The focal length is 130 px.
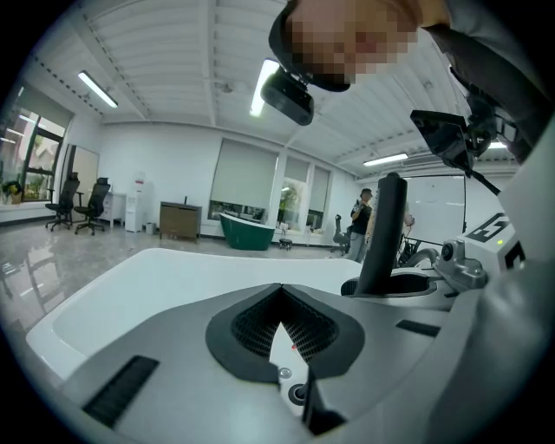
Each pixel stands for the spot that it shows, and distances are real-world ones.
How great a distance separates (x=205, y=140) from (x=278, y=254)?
3.143 m

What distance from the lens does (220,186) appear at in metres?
2.911

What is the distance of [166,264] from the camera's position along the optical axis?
482mm

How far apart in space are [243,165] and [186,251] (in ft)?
7.576

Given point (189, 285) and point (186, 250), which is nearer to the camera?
point (189, 285)

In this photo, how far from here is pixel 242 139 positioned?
9.498ft

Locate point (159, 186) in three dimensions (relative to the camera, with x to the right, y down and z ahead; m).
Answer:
(-2.708, -0.764, 2.303)

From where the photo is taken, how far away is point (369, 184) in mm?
3967

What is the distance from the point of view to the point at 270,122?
8.195 feet

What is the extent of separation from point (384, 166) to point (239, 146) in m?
4.177

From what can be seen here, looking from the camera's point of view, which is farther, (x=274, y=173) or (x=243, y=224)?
(x=274, y=173)

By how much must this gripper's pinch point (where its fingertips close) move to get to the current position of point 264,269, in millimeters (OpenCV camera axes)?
(-89, 203, 549)

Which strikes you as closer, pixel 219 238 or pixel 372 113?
pixel 372 113

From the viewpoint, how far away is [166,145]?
2.207m

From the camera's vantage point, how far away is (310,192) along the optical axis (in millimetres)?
3757

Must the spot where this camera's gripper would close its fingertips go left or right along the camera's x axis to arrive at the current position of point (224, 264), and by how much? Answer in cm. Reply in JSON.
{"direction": "left", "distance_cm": 28.8}

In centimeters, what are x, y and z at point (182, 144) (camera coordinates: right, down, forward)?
(-225.0, -177.0, 236.6)

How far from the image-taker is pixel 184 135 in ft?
7.679

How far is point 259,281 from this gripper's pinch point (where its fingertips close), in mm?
531

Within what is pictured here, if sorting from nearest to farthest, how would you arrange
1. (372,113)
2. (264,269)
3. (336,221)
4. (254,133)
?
(264,269) < (372,113) < (254,133) < (336,221)

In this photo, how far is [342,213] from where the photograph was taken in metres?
4.213

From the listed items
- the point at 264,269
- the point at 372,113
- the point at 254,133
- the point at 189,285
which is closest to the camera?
the point at 189,285

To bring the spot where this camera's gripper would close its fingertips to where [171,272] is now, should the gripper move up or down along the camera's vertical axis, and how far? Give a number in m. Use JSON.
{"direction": "down", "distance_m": 0.177}

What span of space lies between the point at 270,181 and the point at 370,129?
2.602 m

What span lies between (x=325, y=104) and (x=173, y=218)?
3.341 metres

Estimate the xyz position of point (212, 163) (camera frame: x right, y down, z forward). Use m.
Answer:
(-1.580, -1.338, 2.721)

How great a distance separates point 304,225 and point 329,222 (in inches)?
36.73
